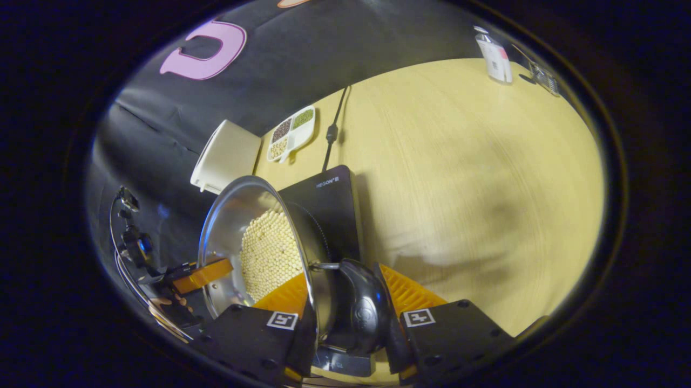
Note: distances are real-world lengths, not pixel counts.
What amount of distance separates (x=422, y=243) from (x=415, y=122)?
0.647 feet

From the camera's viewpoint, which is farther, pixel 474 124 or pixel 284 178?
pixel 284 178

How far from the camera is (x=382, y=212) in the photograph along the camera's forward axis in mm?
209

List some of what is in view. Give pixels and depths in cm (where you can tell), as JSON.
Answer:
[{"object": "cooktop", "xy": [329, 205]}, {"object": "toaster", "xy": [227, 156], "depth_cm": 35.6}, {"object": "pot", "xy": [227, 226], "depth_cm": 24.6}, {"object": "table", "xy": [459, 188], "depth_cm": 16.7}]

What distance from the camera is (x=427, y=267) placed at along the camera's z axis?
15.9 cm

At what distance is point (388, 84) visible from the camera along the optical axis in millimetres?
292

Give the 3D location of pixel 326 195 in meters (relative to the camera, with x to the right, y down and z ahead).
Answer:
(-0.024, -0.003, 0.207)

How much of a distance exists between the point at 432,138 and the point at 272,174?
0.332 metres

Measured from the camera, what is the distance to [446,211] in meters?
0.168

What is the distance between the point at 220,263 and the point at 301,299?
0.237m

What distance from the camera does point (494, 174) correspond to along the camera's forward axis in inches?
5.75

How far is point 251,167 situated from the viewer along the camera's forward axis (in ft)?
1.368

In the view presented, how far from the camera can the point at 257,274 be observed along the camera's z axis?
0.216m

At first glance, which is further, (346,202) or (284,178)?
(284,178)

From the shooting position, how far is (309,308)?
85 millimetres

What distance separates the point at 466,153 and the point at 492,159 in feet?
0.123

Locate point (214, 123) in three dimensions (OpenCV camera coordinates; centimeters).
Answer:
(-43.3, -27.7, 39.1)
